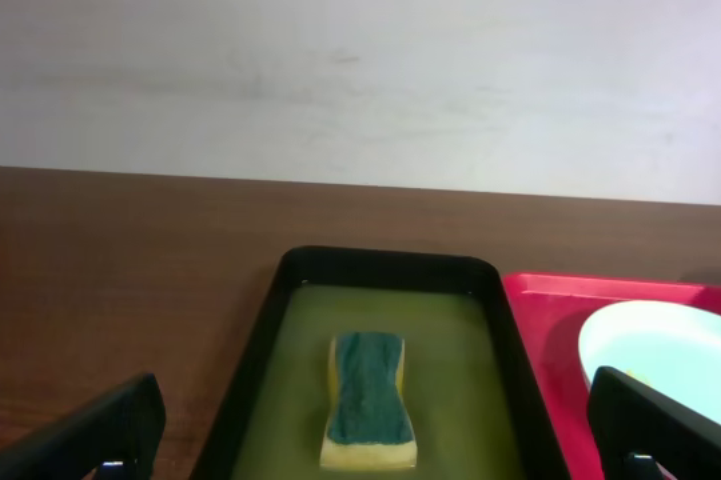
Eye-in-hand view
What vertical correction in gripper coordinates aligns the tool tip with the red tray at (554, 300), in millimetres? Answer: The gripper's vertical error to the red tray at (554, 300), expressed in its own frame, is 158 millimetres down.
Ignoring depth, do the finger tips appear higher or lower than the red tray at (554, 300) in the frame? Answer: The finger tips are lower in the frame.
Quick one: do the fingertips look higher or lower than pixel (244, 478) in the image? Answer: In the image, the fingertips appear higher than pixel (244, 478).
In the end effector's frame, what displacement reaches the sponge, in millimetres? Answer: It's 4 millimetres to the left, 133 millimetres down and 95 millimetres forward.
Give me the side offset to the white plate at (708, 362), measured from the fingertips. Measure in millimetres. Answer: 266 millimetres to the right, roughly.
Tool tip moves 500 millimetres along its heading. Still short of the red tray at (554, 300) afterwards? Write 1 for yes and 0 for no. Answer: 0
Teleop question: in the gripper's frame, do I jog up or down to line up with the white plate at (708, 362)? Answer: In the gripper frame, pointing straight at the white plate at (708, 362) requires the gripper to move down.
